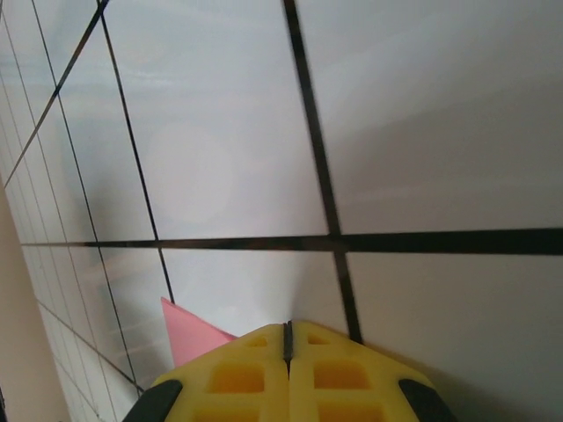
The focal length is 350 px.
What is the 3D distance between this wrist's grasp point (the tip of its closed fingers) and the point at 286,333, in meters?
0.013

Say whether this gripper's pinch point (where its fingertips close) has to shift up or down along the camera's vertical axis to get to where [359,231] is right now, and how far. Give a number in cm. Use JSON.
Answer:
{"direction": "up", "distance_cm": 3.1}

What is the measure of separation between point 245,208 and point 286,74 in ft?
0.126

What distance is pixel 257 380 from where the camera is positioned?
7.0 centimetres

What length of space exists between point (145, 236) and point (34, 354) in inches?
25.66

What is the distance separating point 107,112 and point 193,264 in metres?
0.087

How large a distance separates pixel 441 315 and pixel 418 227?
17 mm

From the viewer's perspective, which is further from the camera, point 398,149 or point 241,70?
point 241,70

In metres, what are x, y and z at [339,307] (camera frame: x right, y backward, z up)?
(0.014, -0.081, -0.022)

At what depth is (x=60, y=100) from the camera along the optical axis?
0.706ft

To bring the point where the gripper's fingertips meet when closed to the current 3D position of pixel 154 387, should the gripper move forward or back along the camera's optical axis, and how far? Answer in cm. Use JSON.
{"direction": "back", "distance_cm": 3.2}

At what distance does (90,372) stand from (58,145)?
0.829 ft

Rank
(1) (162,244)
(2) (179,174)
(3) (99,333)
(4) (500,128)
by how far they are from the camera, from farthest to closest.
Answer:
(3) (99,333), (1) (162,244), (2) (179,174), (4) (500,128)

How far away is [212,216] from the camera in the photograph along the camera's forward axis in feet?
0.371

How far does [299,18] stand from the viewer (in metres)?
0.071

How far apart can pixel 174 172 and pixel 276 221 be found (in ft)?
0.177

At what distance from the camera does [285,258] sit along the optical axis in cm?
9.1

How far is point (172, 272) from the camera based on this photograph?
0.146 metres

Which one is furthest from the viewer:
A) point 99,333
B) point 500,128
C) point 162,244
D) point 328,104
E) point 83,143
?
point 99,333

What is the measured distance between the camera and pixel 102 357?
298 mm

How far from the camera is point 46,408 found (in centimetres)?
63.3

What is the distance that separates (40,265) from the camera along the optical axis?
0.466 meters

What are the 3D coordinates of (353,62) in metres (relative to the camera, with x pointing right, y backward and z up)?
(0.013, -0.065, 0.028)

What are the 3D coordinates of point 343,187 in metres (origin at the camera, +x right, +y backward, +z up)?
(0.013, -0.073, 0.006)

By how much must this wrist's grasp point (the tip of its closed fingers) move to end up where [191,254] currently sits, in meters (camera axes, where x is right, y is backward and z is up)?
(-0.036, -0.037, 0.019)

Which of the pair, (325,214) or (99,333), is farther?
(99,333)

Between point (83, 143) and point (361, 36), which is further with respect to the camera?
point (83, 143)
